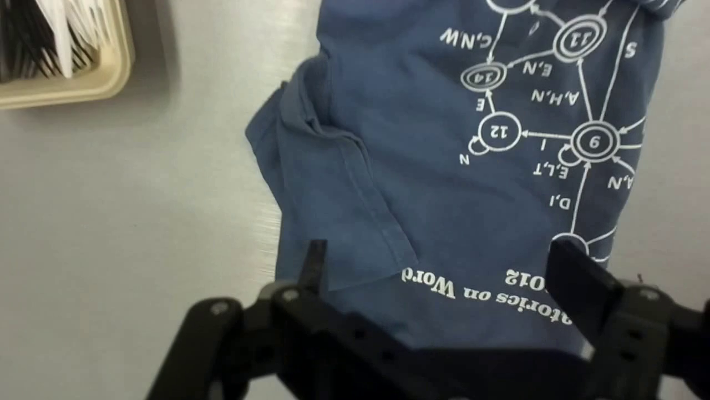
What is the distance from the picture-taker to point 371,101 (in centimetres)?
26.7

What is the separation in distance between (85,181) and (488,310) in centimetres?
36.0

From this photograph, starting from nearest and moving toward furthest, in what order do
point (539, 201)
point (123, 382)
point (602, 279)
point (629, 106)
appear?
point (602, 279) → point (629, 106) → point (539, 201) → point (123, 382)

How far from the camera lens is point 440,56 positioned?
0.244m

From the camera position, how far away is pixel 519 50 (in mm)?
232

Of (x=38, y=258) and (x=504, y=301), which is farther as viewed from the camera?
(x=38, y=258)

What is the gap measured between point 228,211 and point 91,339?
0.681 ft

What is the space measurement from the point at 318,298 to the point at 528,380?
5.6 cm

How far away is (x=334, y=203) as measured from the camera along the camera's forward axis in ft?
1.030

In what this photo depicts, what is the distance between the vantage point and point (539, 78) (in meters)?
0.242

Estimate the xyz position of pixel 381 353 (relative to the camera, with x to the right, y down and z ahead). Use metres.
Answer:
(0.005, 0.032, 0.086)

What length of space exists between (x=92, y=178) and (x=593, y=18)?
1.282 feet

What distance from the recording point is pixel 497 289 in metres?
0.314

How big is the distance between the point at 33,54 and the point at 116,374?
30.5cm

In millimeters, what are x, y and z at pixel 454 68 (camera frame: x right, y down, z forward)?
(59, -81, 246)

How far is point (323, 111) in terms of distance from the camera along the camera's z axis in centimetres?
27.8

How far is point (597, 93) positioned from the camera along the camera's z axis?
0.240 meters

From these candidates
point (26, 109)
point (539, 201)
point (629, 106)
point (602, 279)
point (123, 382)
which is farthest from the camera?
point (123, 382)

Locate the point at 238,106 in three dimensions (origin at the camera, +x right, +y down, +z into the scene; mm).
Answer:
(-93, -75, 325)

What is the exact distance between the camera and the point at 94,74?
1.031 feet

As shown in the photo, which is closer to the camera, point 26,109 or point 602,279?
point 602,279

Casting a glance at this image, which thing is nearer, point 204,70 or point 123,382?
point 204,70

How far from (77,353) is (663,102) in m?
0.554
